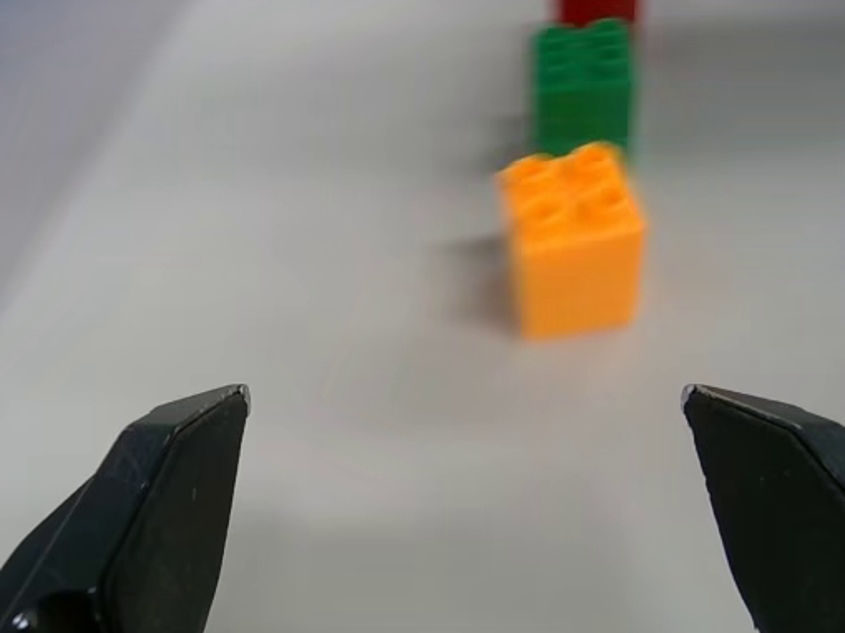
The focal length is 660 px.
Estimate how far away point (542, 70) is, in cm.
19.2
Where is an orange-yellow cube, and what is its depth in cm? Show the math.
Location: (575, 220)
Opposite edges: (564, 156), (589, 330)
Size in the image = √((589 - 564)² + (330 - 156)²) = 176 px
Real size ≈ 4.7 cm
Depth = focal length · real size / size in the image = 660 · 4.7 / 176 = 17.6 cm
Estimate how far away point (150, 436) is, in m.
0.075
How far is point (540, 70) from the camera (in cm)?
19.2
